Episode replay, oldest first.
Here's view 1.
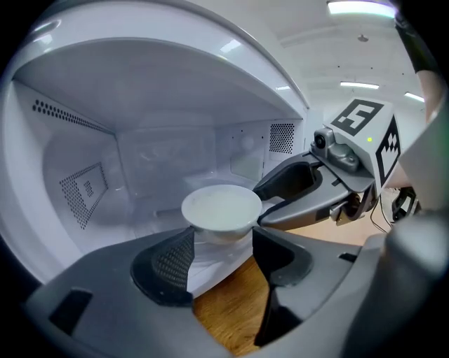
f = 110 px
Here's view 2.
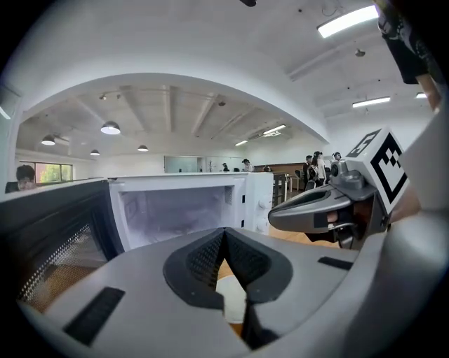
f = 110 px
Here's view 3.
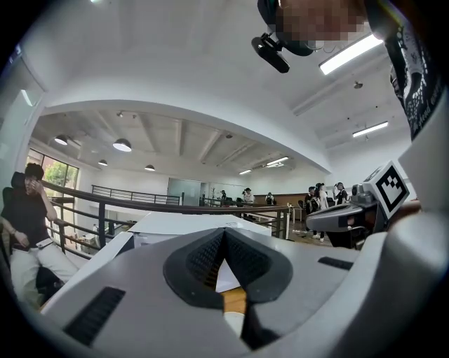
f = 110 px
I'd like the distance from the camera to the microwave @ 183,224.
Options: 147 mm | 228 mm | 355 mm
355 mm
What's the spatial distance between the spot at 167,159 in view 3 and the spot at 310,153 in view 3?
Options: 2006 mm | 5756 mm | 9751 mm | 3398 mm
5756 mm
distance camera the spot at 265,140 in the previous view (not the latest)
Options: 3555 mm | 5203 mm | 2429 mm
5203 mm
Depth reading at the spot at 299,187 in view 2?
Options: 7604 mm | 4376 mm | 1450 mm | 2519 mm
4376 mm
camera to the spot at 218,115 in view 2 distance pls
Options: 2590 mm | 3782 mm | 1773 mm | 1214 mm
3782 mm
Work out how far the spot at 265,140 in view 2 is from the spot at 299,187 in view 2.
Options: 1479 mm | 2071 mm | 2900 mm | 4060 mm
2900 mm
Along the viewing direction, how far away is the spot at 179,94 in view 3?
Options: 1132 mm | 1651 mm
1132 mm
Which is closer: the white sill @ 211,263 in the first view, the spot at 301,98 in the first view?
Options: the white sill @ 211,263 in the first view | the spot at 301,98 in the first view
the white sill @ 211,263 in the first view
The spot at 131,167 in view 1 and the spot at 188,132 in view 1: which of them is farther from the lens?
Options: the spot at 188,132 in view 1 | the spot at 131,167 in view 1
the spot at 188,132 in view 1
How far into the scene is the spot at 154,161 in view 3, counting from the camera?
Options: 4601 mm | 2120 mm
4601 mm
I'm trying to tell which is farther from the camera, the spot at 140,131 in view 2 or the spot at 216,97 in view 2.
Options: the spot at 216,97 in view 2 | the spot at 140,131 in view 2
the spot at 140,131 in view 2
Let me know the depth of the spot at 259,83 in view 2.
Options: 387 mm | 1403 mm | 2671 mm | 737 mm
1403 mm
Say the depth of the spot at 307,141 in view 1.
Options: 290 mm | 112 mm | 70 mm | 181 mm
181 mm
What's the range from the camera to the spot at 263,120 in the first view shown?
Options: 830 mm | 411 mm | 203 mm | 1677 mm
203 mm
